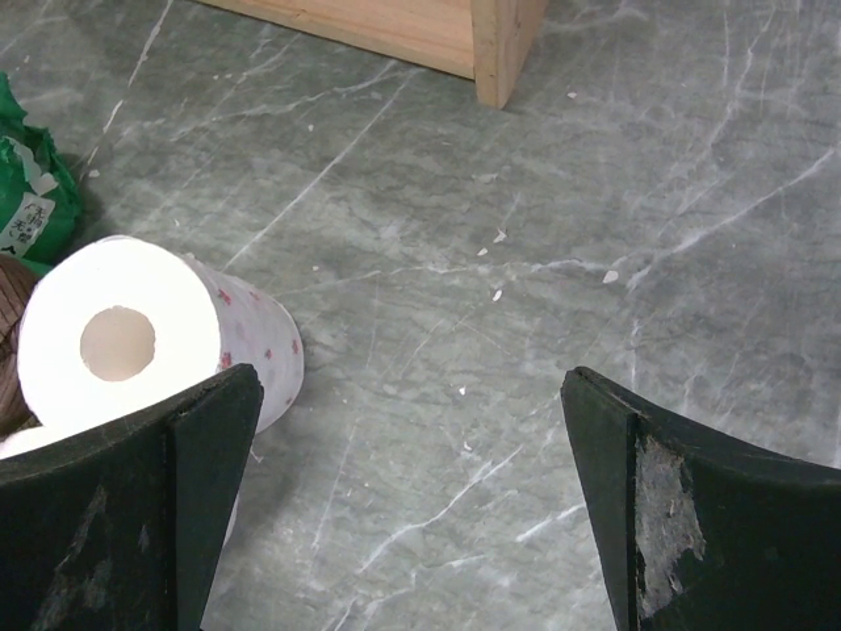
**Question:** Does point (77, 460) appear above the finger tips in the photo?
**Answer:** no

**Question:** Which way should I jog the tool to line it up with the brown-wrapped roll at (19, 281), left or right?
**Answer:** left

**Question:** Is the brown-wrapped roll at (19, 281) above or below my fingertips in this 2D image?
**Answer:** above

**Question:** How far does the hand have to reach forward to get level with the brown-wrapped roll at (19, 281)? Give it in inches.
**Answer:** 4.0

